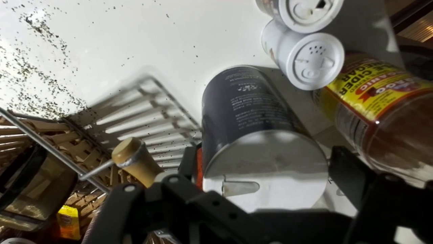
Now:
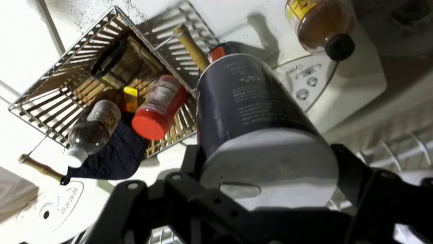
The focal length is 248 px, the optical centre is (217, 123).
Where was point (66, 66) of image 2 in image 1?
out of view
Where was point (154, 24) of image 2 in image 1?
[99, 114]
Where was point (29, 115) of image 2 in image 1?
out of view
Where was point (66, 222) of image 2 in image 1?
out of view
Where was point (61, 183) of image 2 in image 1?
out of view
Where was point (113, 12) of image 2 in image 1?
out of view
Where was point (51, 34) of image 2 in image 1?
out of view
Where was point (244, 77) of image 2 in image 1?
moved
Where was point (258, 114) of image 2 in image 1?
moved
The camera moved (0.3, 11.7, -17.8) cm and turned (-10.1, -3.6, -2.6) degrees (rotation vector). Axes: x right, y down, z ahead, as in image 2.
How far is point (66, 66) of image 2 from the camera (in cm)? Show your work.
In image 1: out of view, so can't triangulate
Depth by eye ≈ 45.3 cm
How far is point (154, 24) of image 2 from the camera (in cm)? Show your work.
In image 1: (99, 114)
Lens distortion: small
Corrected for the turn = (99, 114) rotated by (10.1, 3.6, 2.6) degrees = (117, 65)
Shift in y = 65 - 24 = 41 px
Pixels from centre = 65 - 123 = -58 px
Depth = (focal length · move down - pixels from centre · move ahead) / shift = (248 · 11.7 - (-58) · (-17.8)) / 41 = (2901.6 - 1032.4) / 41 = 1869.2 / 41 = 45.6 cm
